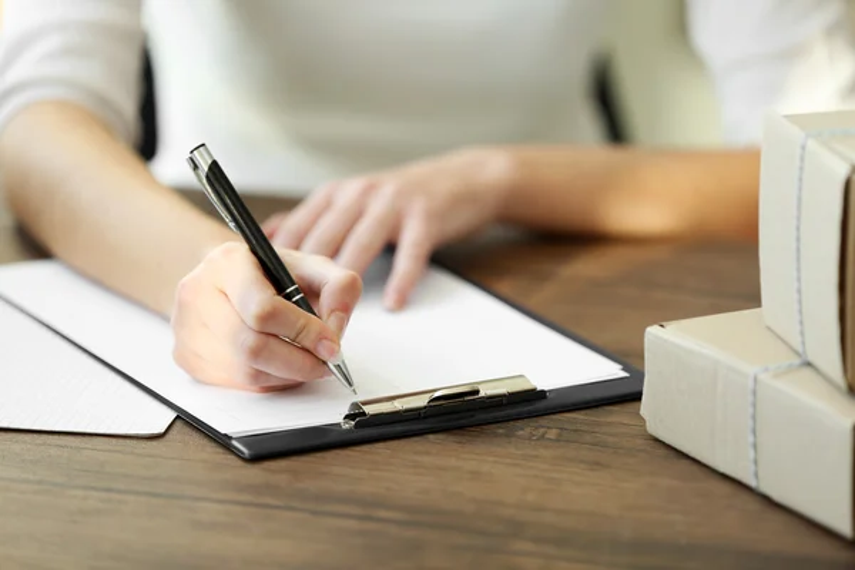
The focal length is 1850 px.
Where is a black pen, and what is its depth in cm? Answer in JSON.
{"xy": [252, 238], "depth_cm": 83.9}
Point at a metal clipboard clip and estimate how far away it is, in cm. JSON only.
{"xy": [441, 402], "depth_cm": 81.2}
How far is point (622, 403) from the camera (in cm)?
83.4
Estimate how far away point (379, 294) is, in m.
0.99
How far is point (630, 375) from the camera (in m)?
0.86
